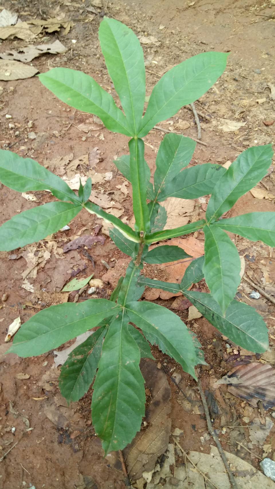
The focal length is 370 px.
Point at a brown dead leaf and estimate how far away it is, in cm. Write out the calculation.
Location: (154, 426)
Opposite edges: (139, 478), (154, 362)
Size in the image = sqrt((154 - 139)^2 + (478 - 362)^2) = 117 px
Physical size: about 14.2 cm
Depth = focal length * physical size / size in the image = 370 * 14.2 / 117 = 44.9 cm
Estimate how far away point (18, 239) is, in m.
0.30
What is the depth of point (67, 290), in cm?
55.6
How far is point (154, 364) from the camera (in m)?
0.49
